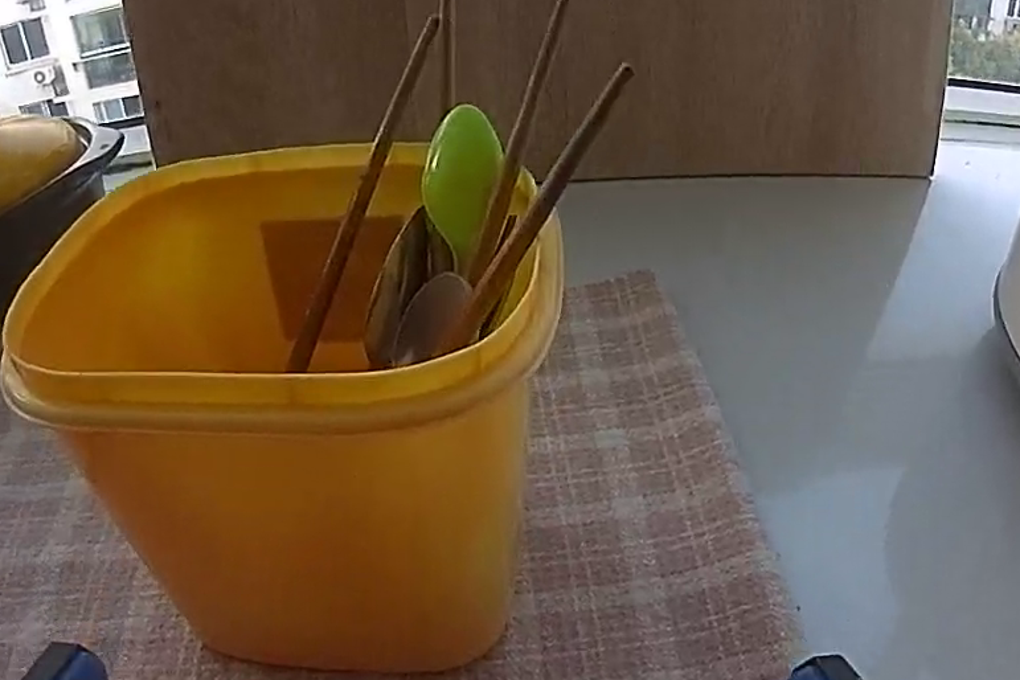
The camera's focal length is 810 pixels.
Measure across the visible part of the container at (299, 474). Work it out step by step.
Physical span ≈ 17.2 cm
Edge pixels: (224, 655), (311, 147)
Apparent span = √((311 - 224)² + (655 - 147)²) = 515 px
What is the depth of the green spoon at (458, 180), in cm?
23.9
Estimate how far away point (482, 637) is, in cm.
25.6
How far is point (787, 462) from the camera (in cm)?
32.4
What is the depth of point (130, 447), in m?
0.183
